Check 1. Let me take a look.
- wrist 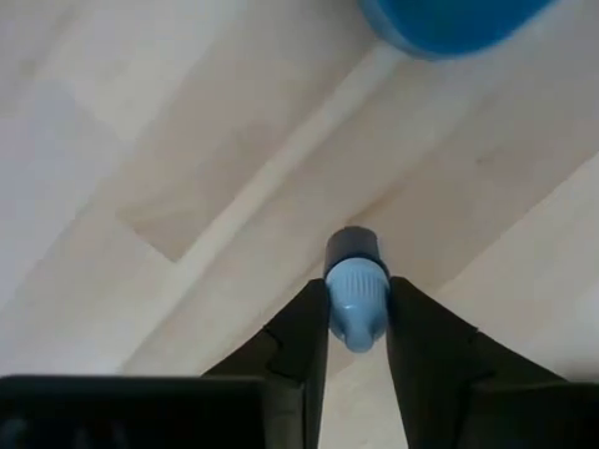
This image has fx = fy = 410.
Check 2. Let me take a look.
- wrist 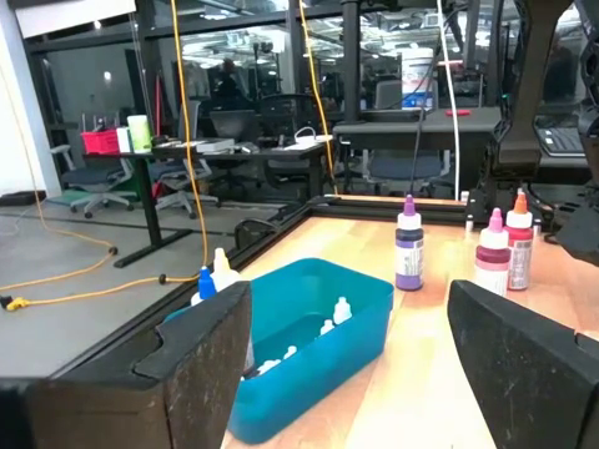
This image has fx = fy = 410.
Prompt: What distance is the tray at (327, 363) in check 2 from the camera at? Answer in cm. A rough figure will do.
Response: 32 cm

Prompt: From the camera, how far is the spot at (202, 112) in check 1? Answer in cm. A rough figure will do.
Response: 17 cm

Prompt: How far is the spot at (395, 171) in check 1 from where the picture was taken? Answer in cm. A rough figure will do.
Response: 17 cm

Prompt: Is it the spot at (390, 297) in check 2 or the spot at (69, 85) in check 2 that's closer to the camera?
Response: The spot at (390, 297) in check 2

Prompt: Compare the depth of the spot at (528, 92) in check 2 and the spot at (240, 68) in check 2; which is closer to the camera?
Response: The spot at (528, 92) in check 2

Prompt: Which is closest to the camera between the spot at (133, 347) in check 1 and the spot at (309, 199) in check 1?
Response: The spot at (309, 199) in check 1

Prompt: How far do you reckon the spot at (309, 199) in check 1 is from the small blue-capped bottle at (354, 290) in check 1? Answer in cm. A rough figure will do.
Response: 8 cm

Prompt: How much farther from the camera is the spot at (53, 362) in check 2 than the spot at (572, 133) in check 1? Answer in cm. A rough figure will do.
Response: 173 cm

